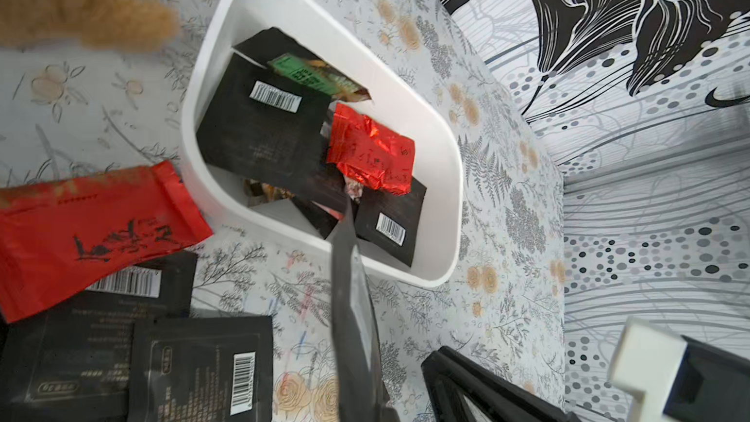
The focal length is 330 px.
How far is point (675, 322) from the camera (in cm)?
56.3
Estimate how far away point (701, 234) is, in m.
0.58
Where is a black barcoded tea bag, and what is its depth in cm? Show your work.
Location: (201, 380)
Edge pixels: (129, 402), (271, 402)
Size in pixels = 271 − 129 = 142 px
True size ≈ 8.4 cm
Distance = focal length × true size / size in pixels = 330 × 8.4 / 142 = 19.5 cm
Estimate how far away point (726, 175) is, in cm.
58.3
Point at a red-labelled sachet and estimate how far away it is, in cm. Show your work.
Location: (373, 154)
Edge pixels: (330, 132), (411, 174)
Size in pixels = √((411 − 330)² + (174 − 132)²) = 91 px
True size ≈ 8.0 cm
Distance = focal length × true size / size in pixels = 330 × 8.0 / 91 = 29.0 cm
